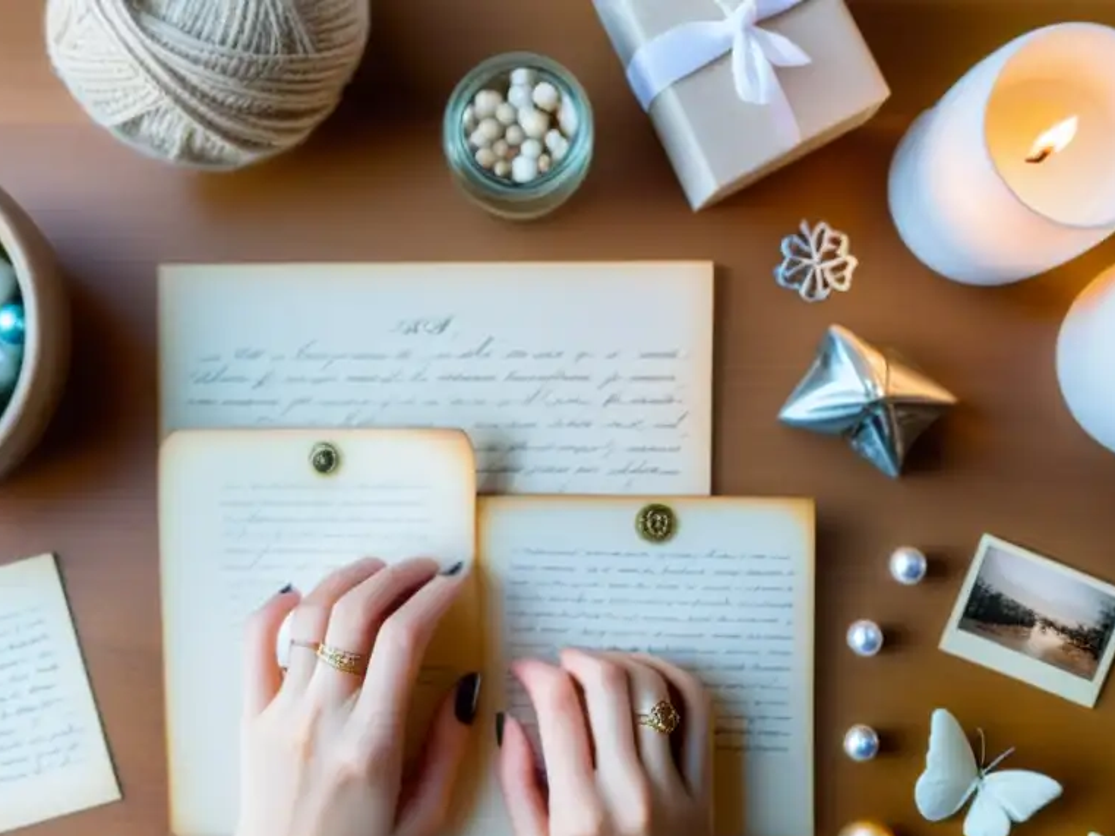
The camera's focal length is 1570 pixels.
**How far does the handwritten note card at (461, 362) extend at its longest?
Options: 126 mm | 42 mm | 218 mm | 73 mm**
218 mm

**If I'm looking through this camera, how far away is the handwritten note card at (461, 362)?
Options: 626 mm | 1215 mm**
626 mm

